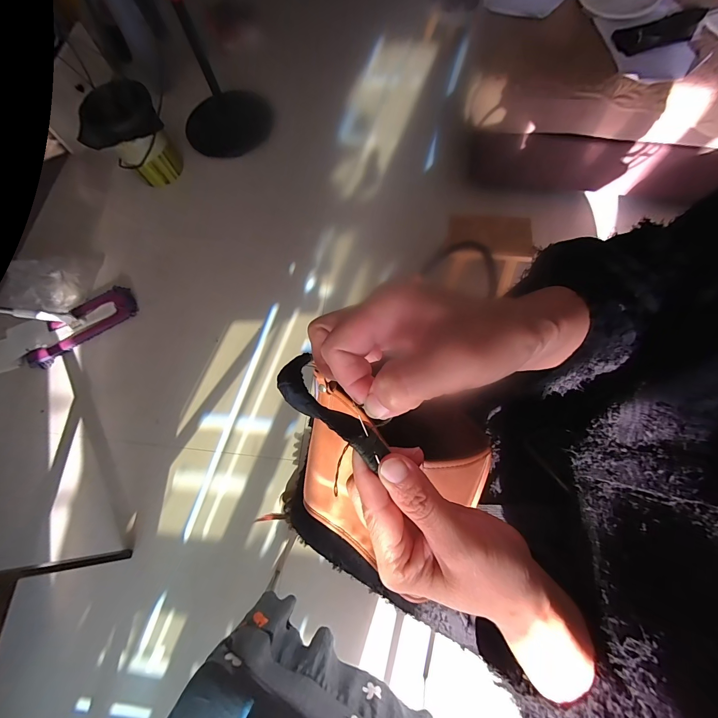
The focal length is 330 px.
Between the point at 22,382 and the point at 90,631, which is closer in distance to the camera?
the point at 90,631

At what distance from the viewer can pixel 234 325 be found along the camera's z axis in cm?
117.4

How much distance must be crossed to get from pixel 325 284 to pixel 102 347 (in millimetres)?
826

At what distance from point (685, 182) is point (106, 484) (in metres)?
2.067

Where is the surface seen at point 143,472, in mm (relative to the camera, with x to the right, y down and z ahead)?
(-675, 356, 1032)

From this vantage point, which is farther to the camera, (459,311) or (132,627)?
(132,627)

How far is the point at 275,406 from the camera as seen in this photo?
1.076 metres

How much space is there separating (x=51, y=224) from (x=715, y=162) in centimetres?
255.0

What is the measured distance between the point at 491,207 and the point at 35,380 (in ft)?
5.847

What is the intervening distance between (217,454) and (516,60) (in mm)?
1575

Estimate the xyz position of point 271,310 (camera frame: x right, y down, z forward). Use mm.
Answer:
(-312, -174, 1175)

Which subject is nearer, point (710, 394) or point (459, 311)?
point (459, 311)

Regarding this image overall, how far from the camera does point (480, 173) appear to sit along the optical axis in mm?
1174

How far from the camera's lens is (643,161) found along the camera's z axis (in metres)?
1.027

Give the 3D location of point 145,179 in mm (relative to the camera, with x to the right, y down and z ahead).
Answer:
(-899, -756, 1394)

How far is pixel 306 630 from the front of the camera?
876 mm

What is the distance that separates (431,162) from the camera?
122.3 centimetres

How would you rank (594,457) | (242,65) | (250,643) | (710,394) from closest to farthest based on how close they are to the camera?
(710,394) → (594,457) → (250,643) → (242,65)

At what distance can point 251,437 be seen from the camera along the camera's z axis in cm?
104.3

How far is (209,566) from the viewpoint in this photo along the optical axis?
0.951 meters

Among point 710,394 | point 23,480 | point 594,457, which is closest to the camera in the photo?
point 710,394

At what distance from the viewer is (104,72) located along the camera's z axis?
4.759 ft

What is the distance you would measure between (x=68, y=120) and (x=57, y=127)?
0.189 ft
